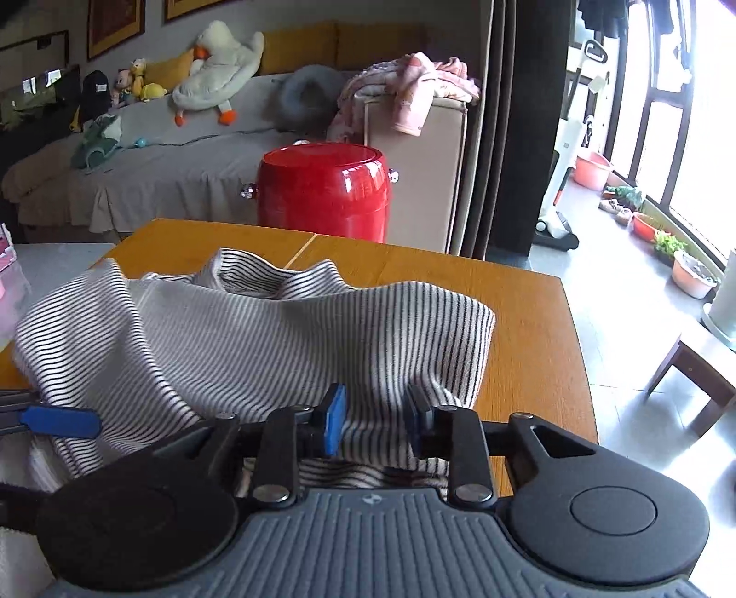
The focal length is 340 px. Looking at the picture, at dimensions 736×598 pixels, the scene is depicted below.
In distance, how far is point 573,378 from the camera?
0.218 m

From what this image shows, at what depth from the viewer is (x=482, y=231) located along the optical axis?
3.499 feet

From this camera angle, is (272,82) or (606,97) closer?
(272,82)

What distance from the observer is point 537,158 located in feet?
3.722

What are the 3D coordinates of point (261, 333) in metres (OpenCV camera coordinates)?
(-0.071, 0.014, 0.213)

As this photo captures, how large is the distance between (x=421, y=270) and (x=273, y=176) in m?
0.363

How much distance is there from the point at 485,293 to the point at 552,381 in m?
0.108

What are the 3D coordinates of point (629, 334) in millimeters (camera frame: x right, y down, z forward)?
(1027, 91, 1088)

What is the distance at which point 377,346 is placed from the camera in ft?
0.609

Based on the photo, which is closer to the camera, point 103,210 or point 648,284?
point 103,210

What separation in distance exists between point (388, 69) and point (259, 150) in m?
0.542

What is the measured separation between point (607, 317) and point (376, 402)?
54.58 inches

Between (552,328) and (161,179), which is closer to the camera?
(552,328)

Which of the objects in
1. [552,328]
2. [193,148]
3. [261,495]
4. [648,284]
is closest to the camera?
[261,495]

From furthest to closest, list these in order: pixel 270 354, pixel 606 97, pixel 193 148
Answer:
pixel 606 97, pixel 193 148, pixel 270 354

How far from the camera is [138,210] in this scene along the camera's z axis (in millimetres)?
1026

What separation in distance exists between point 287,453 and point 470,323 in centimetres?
13.9

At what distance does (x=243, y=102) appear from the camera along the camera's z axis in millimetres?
1289

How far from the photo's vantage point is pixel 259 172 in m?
0.570

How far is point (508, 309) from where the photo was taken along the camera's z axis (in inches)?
11.02

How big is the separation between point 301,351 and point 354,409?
5.2 centimetres

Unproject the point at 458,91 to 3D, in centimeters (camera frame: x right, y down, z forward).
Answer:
(22.6, -57.6, 74.1)

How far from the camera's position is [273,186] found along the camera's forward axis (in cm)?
54.7
